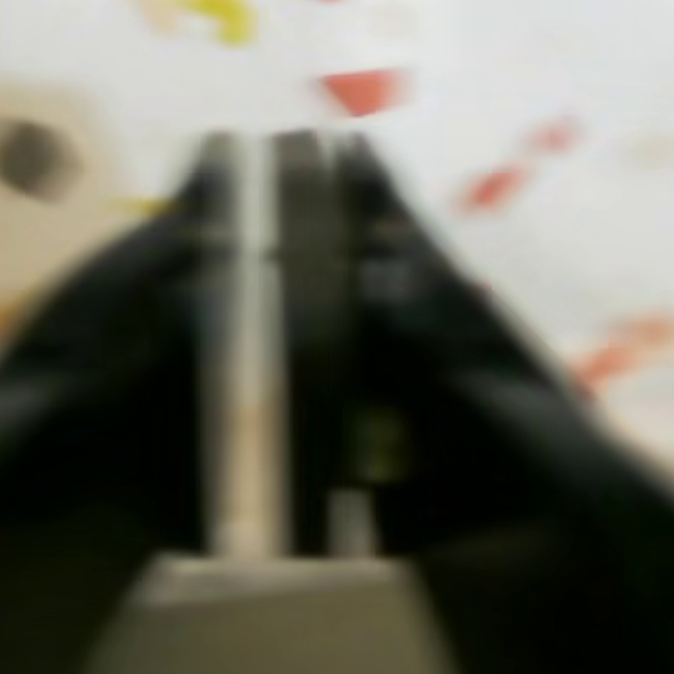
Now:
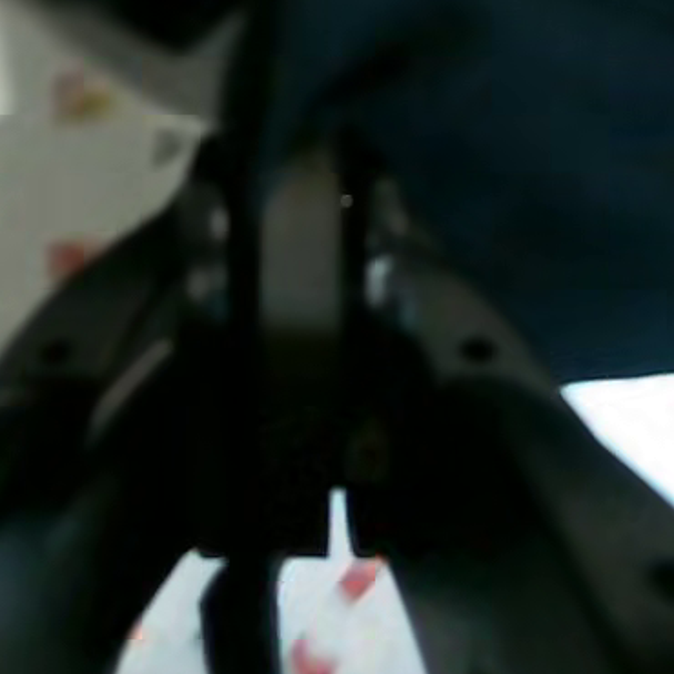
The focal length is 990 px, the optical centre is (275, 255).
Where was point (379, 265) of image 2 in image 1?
on the gripper
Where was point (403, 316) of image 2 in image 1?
on the gripper
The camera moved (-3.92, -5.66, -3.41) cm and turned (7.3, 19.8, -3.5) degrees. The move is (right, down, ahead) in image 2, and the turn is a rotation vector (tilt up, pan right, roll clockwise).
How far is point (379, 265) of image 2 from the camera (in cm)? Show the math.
Match in image 1: it moves with the camera, so can't triangulate
Estimated depth ≈ 9.9 cm
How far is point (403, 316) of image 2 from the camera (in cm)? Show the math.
Match in image 1: it moves with the camera, so can't triangulate
Estimated depth ≈ 9.3 cm
